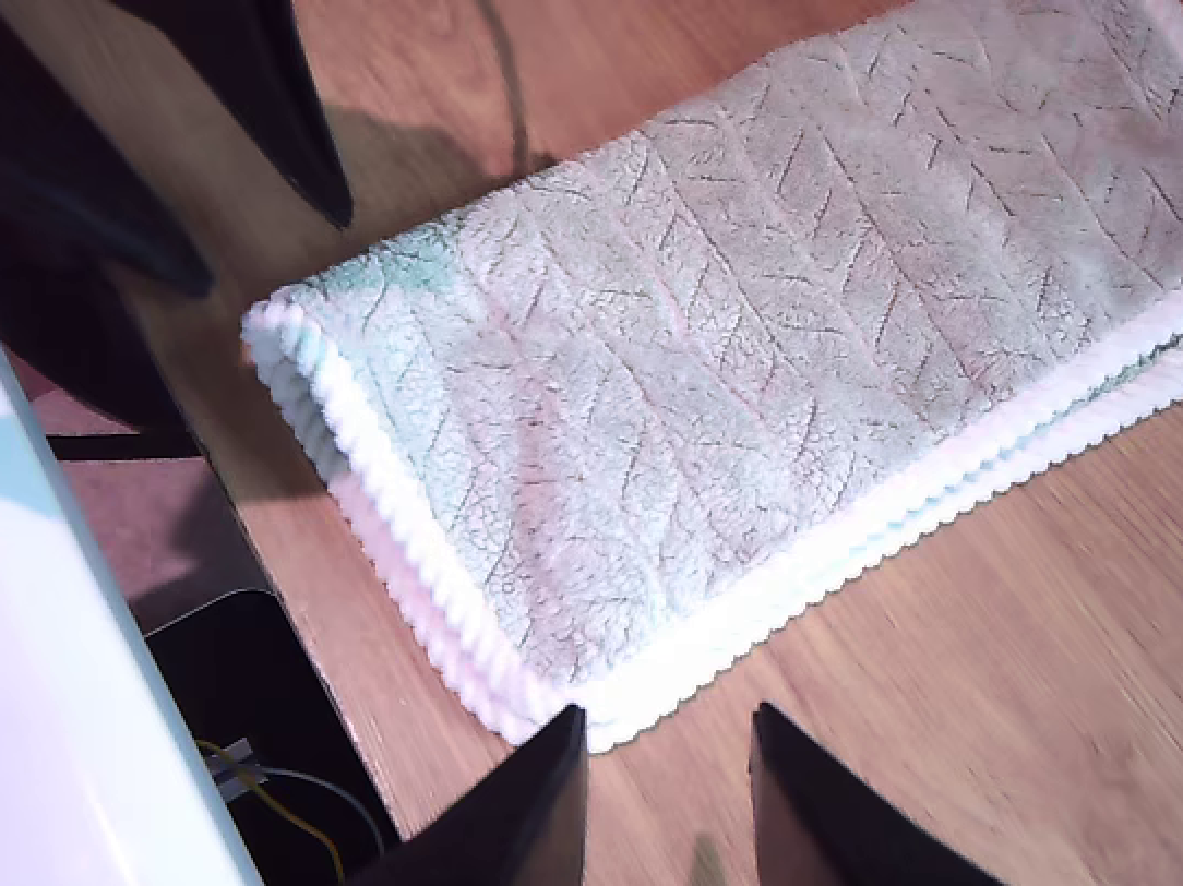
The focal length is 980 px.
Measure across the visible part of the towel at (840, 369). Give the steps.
True span ≈ 14.0 cm
Edges: (683, 104), (934, 526)
Apparent span = √((934 − 683)² + (526 − 104)²) = 491 px
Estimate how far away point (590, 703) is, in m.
0.23
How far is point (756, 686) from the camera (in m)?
0.23
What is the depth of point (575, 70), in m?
0.29
